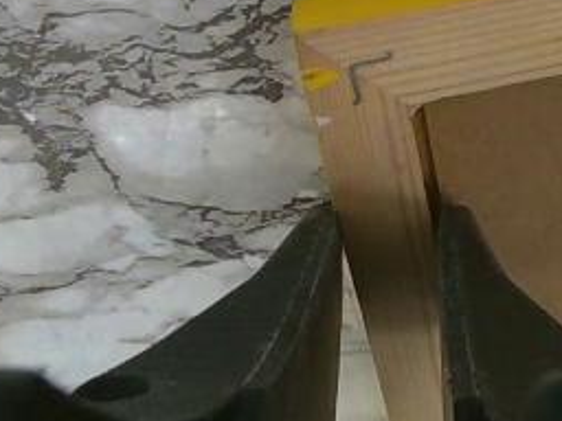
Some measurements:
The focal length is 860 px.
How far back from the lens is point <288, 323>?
9.5 centimeters from the camera.

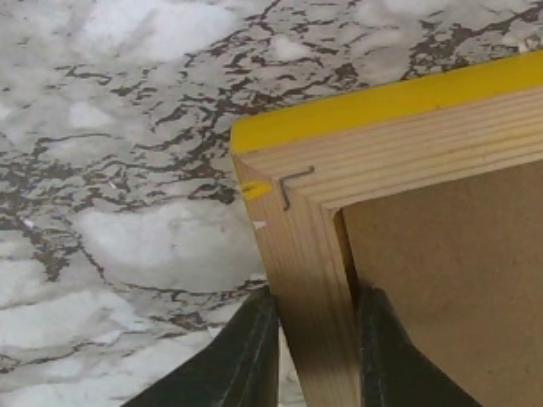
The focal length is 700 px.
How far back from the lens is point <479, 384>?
16.0 centimeters from the camera.

